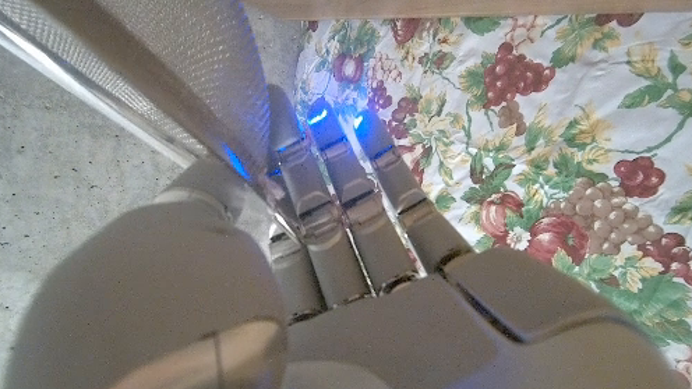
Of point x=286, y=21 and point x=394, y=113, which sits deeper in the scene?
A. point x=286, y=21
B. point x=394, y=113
A
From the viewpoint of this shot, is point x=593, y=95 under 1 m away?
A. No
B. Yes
B
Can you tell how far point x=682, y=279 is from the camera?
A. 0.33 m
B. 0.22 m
A
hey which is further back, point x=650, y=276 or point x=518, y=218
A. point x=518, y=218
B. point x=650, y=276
A
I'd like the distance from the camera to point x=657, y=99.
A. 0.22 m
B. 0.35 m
B
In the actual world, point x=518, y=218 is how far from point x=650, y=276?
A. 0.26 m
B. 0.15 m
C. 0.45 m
B
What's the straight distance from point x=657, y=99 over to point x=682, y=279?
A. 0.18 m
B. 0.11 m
A
